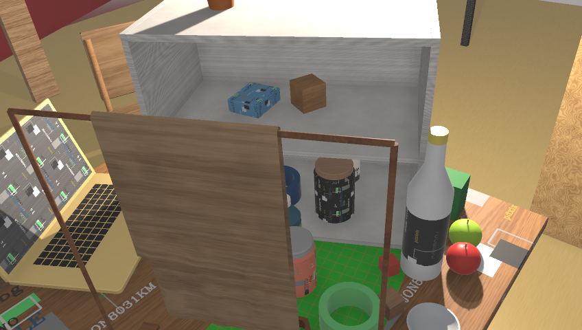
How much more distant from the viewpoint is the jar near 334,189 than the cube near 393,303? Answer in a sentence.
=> The depth gap between the cube near 393,303 and the farther jar near 334,189 is 14.1 cm.
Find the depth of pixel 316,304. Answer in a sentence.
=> From the viewpoint of this photo, pixel 316,304 is 85.2 cm away.
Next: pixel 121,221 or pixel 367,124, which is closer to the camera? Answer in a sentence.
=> Comparing pixel 121,221 with pixel 367,124, the nearer to the camera is pixel 367,124.
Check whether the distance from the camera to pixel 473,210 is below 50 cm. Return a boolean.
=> false
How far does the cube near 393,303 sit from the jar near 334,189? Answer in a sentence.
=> Taking depth into account, the jar near 334,189 and the cube near 393,303 are 24.8 cm apart.
